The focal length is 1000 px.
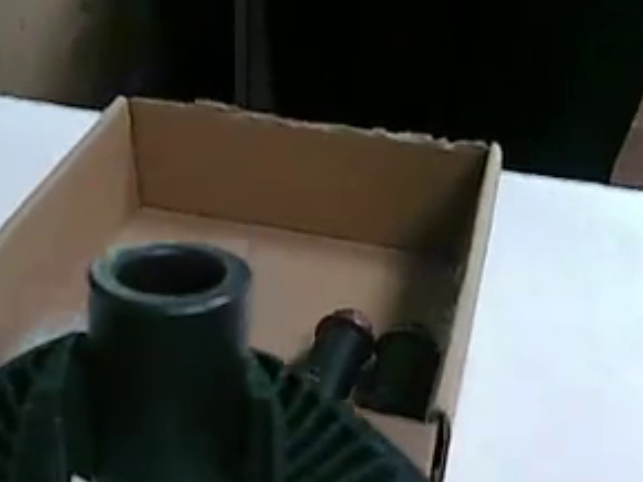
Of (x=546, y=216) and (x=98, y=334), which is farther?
(x=546, y=216)

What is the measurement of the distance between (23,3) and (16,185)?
85.1 centimetres

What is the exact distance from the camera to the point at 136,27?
1532 mm

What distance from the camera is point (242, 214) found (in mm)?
420

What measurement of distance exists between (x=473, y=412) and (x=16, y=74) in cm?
102.1

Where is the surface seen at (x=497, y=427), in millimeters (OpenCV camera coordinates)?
(56, 60, 331)

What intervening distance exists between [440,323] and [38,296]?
145 mm

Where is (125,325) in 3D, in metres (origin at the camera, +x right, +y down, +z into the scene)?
(-0.025, 0.011, 0.125)

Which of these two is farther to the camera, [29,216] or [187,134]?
[187,134]

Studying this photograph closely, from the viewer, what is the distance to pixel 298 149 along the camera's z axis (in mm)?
399

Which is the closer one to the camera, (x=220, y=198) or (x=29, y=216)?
(x=29, y=216)

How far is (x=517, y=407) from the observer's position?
34.0cm

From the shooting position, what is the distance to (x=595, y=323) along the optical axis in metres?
0.38

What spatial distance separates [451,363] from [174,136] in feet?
0.60

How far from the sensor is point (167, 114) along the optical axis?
0.40 meters

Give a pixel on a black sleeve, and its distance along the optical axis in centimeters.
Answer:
(171, 358), 12.6 centimeters

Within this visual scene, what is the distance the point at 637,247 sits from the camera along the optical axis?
42.2 centimetres

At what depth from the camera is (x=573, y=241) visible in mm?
425
